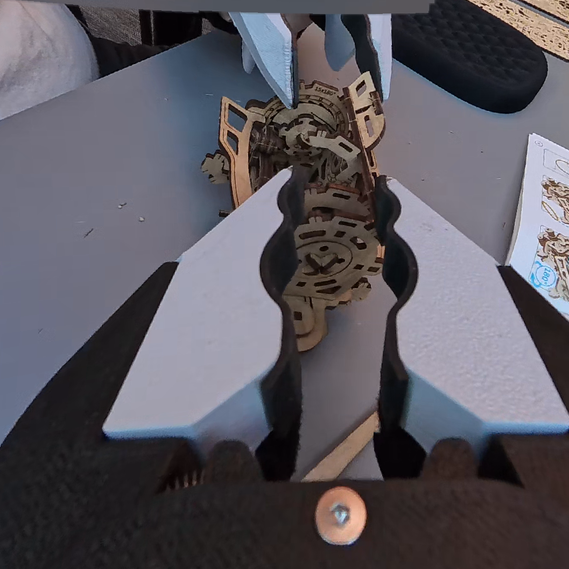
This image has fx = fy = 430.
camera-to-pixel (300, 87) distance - 6.9 in
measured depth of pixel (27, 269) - 7.9 in
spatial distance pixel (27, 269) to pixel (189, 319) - 5.7 in
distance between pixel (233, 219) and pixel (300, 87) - 3.7 in
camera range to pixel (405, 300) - 3.6 in
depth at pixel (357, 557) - 2.0 in
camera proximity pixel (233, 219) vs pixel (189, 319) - Pixel (189, 319)
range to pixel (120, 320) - 3.5 in
